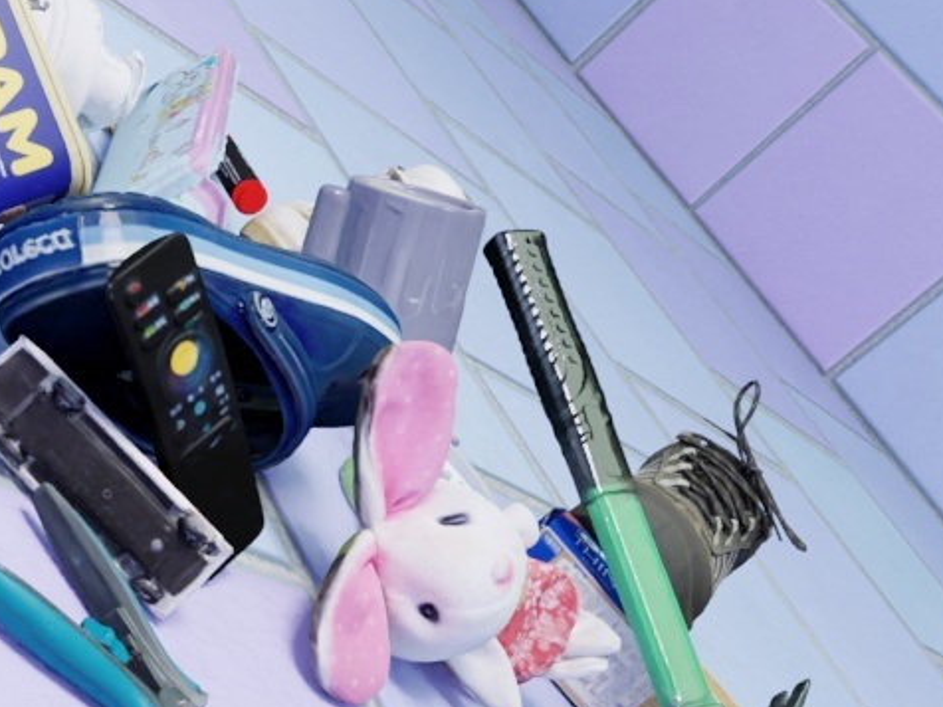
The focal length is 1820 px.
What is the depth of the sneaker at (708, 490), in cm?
106.3
